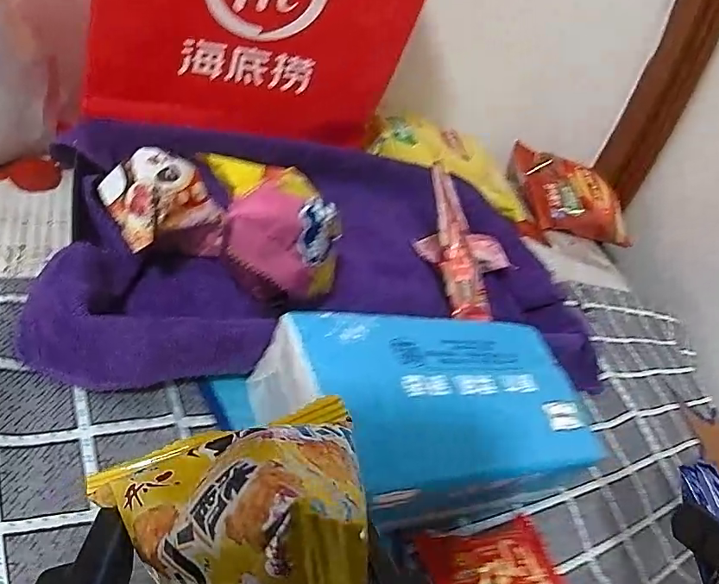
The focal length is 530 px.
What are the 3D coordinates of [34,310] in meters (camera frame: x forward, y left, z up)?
(0.199, 0.139, -0.004)

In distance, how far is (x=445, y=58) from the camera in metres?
0.541

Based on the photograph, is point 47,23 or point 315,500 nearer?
point 315,500

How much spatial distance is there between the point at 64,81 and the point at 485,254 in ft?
1.158

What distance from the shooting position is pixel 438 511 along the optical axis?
0.207 m

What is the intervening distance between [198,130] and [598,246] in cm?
52.6

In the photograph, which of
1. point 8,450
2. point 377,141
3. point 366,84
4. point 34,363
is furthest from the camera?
point 377,141

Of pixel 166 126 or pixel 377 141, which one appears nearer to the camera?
pixel 166 126

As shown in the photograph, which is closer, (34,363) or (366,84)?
(34,363)

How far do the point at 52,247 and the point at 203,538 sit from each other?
0.253 meters

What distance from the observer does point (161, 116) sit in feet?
1.158

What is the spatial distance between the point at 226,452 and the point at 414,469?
10.4cm

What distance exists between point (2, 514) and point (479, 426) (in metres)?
0.193

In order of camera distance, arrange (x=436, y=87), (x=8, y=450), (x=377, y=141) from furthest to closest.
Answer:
(x=436, y=87) → (x=377, y=141) → (x=8, y=450)

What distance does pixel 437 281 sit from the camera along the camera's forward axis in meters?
0.383

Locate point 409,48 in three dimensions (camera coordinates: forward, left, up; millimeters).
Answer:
(518, -64, 255)

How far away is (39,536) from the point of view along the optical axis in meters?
0.153

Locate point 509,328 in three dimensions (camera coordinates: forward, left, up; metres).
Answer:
(0.273, -0.080, -0.017)

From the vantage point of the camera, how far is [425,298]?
0.361 m

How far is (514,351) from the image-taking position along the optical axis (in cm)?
25.9

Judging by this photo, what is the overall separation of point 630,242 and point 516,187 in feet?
0.621

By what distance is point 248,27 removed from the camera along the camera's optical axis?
33.3cm

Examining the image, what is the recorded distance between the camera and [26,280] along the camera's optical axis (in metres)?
0.233
